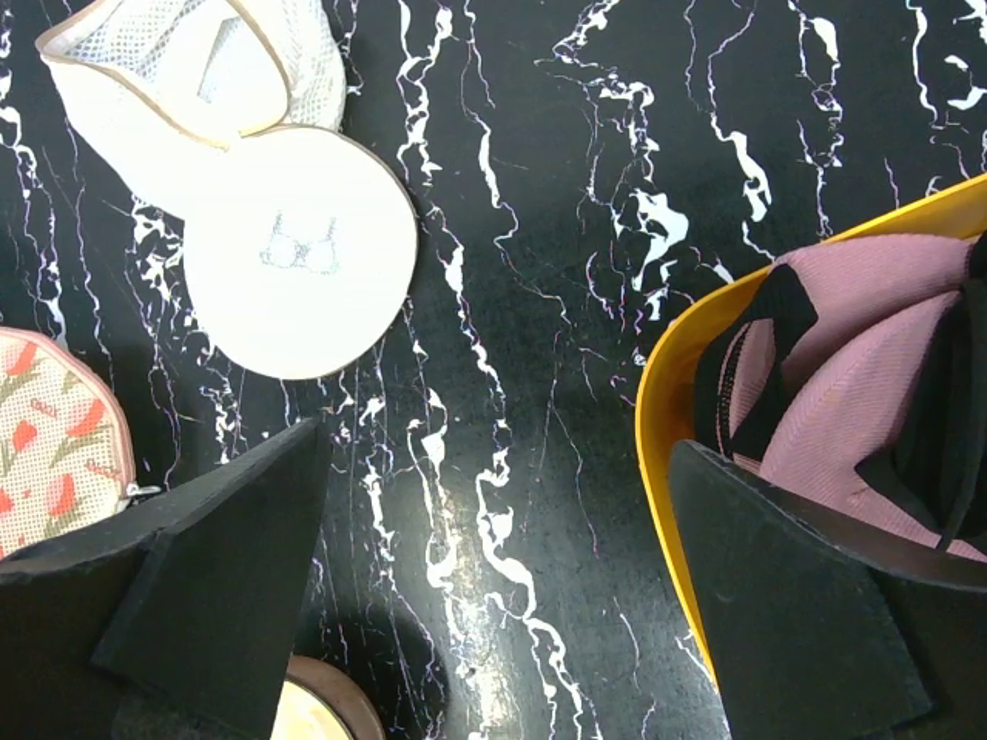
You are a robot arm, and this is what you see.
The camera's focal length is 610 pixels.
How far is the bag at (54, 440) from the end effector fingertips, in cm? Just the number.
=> 37.9
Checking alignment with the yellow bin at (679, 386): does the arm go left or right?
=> right
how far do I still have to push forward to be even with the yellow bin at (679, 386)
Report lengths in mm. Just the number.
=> 71
